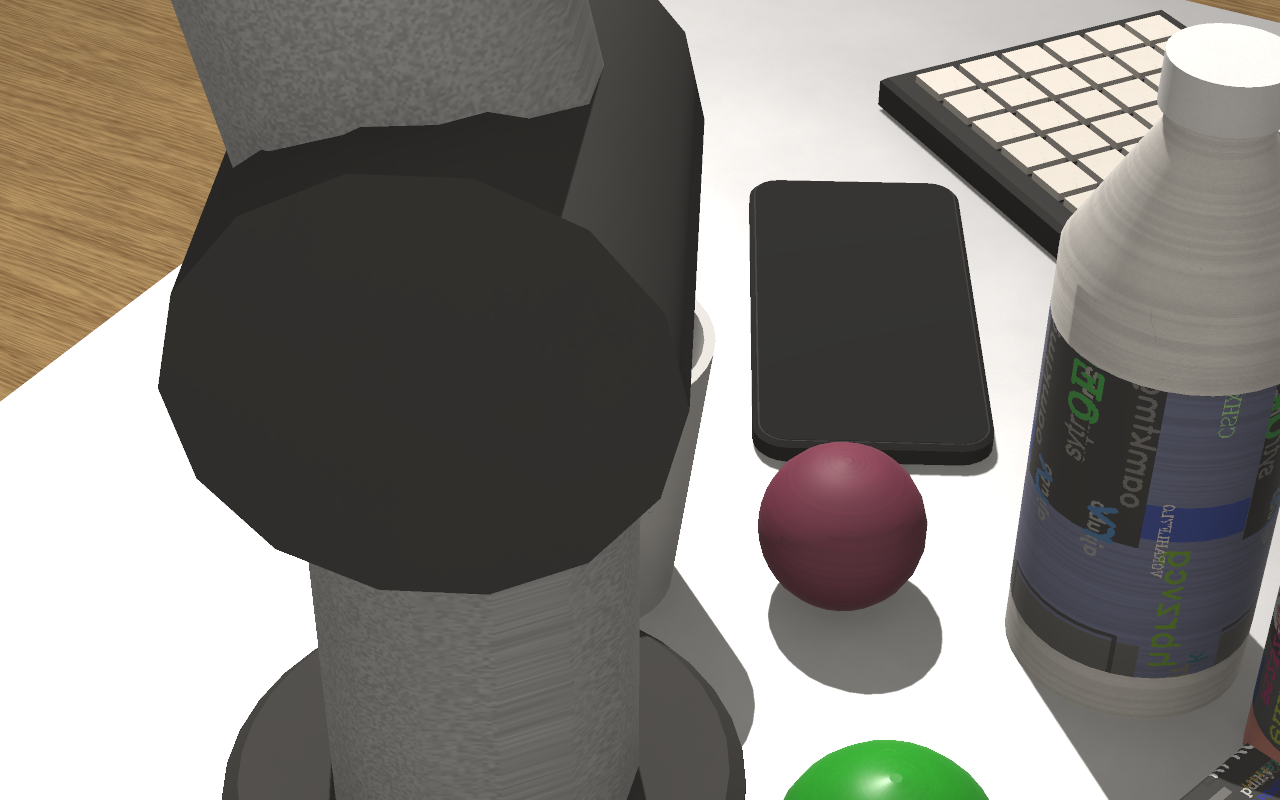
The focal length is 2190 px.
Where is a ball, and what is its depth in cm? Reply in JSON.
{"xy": [842, 526], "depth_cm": 57.7}
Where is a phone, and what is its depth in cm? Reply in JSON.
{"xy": [864, 323], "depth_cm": 70.2}
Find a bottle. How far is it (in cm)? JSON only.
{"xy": [1161, 401], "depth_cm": 51.2}
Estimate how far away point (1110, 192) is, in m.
0.514
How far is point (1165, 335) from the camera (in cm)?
50.2
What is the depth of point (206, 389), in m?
0.386
